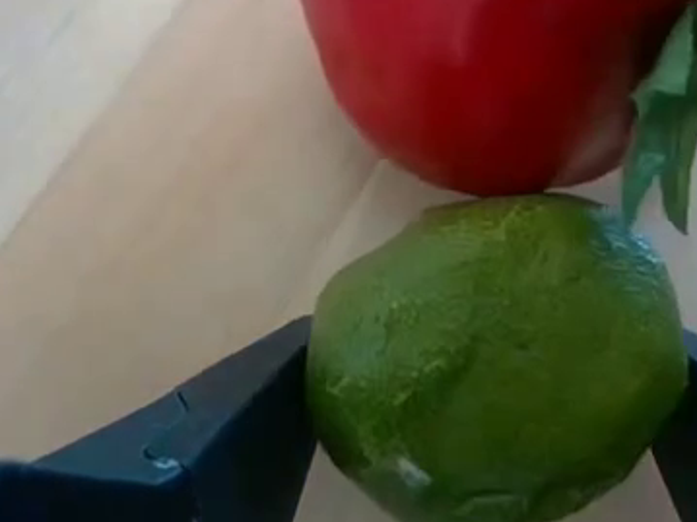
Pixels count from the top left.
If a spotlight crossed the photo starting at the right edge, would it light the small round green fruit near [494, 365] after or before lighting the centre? Before
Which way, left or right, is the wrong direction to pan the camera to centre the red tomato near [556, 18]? Left
